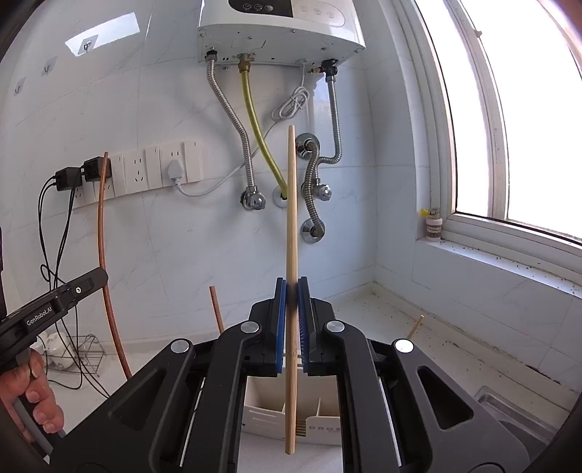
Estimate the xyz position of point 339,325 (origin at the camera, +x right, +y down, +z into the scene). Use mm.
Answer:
(19, 36, 78)

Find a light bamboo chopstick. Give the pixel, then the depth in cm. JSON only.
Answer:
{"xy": [291, 254], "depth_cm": 13.1}

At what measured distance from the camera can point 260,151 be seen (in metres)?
0.465

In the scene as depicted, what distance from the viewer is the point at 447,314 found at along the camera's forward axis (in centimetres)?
41.3

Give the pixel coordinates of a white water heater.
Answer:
(280, 32)

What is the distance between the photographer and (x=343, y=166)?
0.554 meters

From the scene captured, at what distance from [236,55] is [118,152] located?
324 millimetres

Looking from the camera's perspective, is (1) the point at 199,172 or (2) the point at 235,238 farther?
(2) the point at 235,238

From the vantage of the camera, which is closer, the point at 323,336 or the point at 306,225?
the point at 323,336

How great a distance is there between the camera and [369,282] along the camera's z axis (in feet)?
2.205

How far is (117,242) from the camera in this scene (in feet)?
1.286

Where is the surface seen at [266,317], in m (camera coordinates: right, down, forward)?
(-0.010, 0.036, 0.088)

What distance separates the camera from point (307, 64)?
42.6 cm

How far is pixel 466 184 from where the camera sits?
1.365ft

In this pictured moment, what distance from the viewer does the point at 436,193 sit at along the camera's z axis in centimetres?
47.7

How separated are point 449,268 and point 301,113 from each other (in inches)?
19.69

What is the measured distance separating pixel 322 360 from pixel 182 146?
1.513ft

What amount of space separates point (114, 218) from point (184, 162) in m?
0.205

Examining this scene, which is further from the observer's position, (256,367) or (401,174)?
(401,174)
